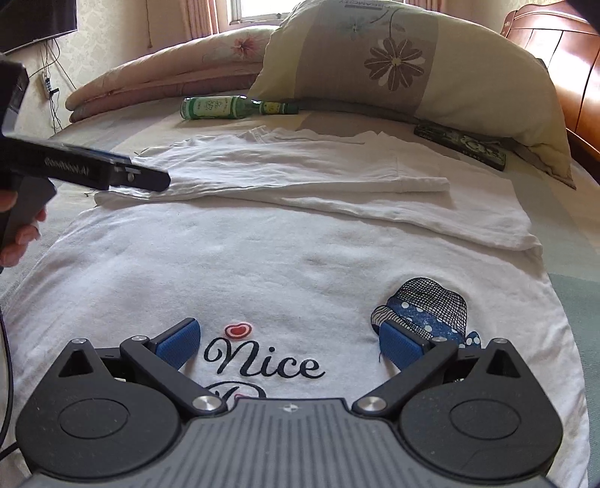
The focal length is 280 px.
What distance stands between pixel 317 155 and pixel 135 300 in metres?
0.238

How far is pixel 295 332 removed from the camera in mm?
148

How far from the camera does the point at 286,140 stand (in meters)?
0.357

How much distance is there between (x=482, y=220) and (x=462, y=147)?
0.216 m

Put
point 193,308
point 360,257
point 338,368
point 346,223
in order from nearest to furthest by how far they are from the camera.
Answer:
point 338,368 < point 193,308 < point 360,257 < point 346,223

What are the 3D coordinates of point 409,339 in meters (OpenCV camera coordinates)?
(0.048, 0.033, 0.103)

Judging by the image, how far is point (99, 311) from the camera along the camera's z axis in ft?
0.526

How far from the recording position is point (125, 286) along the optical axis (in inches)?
6.97

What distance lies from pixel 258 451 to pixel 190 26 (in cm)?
292.4

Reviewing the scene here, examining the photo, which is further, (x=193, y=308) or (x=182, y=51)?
(x=182, y=51)

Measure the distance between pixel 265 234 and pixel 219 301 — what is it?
66 millimetres

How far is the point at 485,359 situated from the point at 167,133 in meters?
0.540

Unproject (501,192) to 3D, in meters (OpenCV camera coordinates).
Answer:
(0.242, -0.075, 0.247)

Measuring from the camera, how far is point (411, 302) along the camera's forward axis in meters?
0.157

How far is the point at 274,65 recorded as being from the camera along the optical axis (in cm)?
46.2

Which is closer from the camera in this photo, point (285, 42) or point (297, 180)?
point (297, 180)

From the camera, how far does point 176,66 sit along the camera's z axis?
0.689 meters

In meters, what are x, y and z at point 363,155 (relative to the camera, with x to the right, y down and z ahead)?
(0.086, -0.119, 0.303)

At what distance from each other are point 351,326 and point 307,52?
497 millimetres

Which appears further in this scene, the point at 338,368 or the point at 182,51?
the point at 182,51

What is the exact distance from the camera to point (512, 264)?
0.169 meters

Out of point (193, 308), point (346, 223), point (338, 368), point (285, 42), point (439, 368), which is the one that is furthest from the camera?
point (285, 42)

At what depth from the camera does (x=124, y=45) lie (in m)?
1.511
